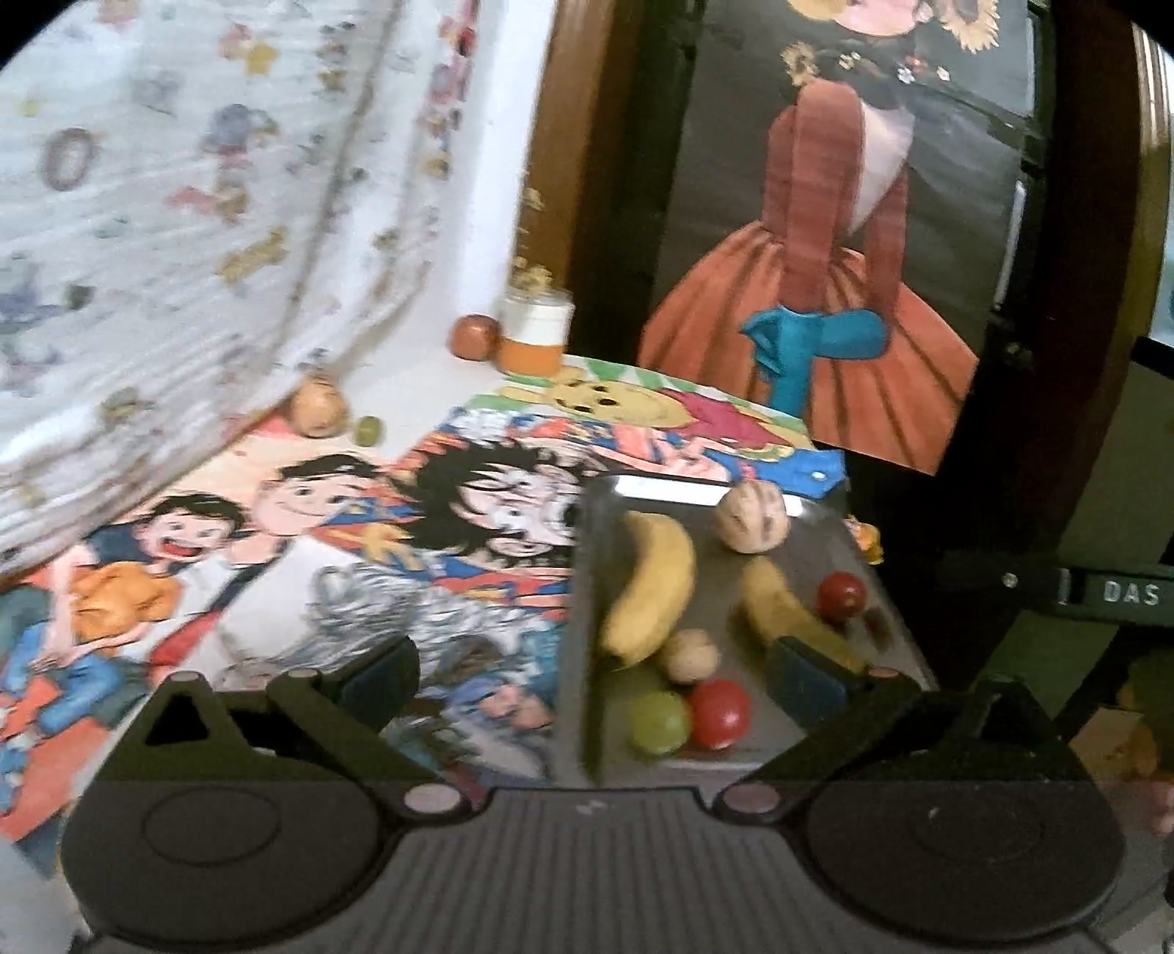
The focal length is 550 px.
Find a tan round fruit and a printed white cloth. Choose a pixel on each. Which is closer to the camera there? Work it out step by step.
Tan round fruit: pixel (752, 518), depth ≈ 34.5 cm
Printed white cloth: pixel (221, 180), depth ≈ 23.6 cm
Comparison: 23.6 < 34.5
Answer: printed white cloth
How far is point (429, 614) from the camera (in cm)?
26.8
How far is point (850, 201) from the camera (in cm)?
71.2
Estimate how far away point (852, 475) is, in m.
0.925
